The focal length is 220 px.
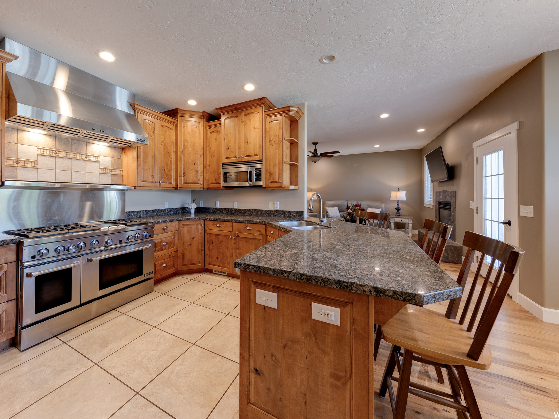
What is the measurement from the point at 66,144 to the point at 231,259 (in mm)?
2425

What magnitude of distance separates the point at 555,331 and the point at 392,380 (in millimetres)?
1900

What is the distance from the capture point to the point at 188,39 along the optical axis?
2.00m

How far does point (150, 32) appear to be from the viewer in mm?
1900

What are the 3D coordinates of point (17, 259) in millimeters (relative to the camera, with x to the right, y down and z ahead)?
(-2100, 405, 1733)

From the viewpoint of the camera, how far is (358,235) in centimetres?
189

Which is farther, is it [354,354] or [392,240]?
[392,240]

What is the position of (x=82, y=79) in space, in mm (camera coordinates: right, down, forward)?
(-2249, -1478, 2483)

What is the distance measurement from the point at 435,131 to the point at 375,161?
95.9 inches

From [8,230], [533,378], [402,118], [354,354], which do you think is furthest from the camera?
[402,118]

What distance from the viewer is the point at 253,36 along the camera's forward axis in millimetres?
1966

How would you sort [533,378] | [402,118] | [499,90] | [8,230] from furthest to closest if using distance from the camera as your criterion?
1. [402,118]
2. [499,90]
3. [8,230]
4. [533,378]

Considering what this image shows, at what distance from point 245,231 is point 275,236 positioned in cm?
53

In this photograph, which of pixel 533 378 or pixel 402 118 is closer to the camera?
pixel 533 378

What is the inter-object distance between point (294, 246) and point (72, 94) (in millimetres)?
2960

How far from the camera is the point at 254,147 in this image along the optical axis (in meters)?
3.30

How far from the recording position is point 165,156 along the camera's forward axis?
3.37m

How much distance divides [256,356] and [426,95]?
12.6ft

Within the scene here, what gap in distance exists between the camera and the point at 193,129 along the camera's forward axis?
3597 mm

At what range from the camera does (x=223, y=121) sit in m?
3.49

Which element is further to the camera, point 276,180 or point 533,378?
point 276,180

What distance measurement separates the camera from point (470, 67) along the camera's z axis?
250 cm

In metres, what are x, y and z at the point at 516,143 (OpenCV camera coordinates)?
(2.73, -0.76, 2.63)
